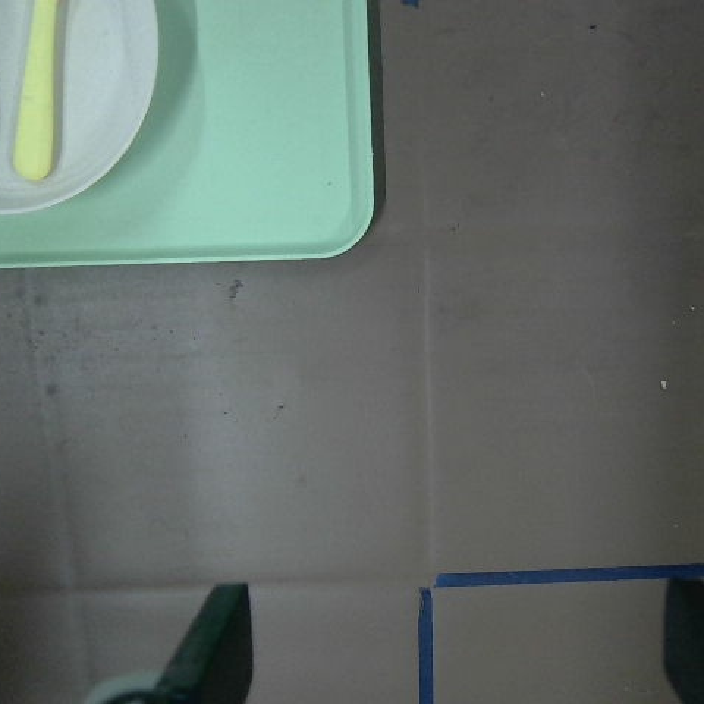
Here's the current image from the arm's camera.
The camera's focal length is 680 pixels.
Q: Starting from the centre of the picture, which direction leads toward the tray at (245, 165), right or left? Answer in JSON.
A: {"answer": "left"}
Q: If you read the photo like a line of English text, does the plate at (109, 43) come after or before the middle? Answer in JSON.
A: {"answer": "before"}
